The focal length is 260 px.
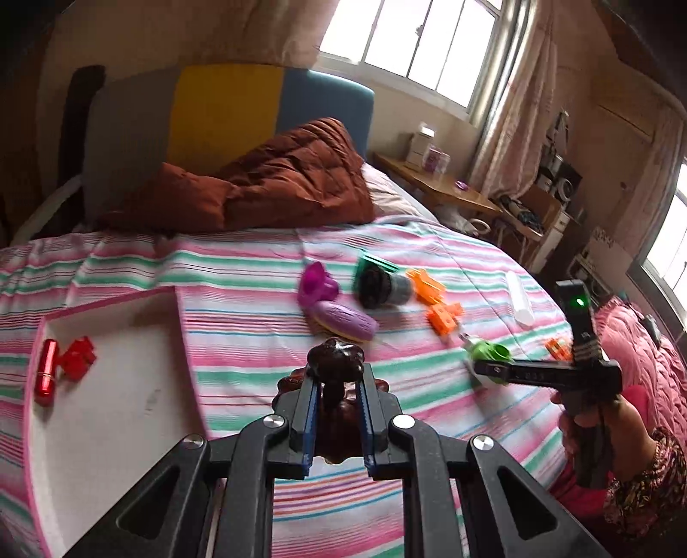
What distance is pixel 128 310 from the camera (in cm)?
21.2

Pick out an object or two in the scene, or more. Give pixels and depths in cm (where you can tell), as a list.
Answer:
- pink-rimmed white tray [107,386]
- red cylinder [44,371]
- brown quilt [275,180]: 41.4 cm
- dark brown hair clip [335,359]: 11.0 cm

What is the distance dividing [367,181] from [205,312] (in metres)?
0.567

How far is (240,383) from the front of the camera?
0.701 feet

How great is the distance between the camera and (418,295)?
1.299 ft

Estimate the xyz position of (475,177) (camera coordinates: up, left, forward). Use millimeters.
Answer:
(784, -885, 1400)

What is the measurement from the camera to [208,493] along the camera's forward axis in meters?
0.052

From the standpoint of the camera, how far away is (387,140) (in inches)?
47.03

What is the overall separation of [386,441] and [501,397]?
29.1 centimetres

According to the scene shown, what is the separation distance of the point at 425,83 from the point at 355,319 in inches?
61.56

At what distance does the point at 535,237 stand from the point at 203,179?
1862 millimetres

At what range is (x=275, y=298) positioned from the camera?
0.310m

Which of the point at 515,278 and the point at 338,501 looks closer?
the point at 338,501

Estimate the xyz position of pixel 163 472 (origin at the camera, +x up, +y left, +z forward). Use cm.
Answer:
(-4.6, 4.6, 4.7)

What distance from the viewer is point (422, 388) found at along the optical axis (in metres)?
0.265

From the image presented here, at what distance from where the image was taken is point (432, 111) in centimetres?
115.0

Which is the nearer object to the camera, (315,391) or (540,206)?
(315,391)

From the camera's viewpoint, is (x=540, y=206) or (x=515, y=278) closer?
(x=515, y=278)
